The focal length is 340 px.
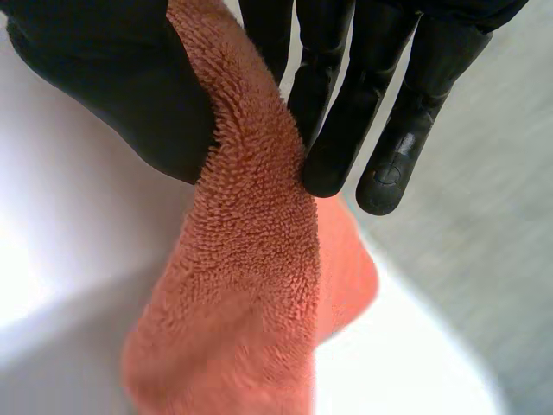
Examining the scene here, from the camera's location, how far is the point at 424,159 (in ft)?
1.99
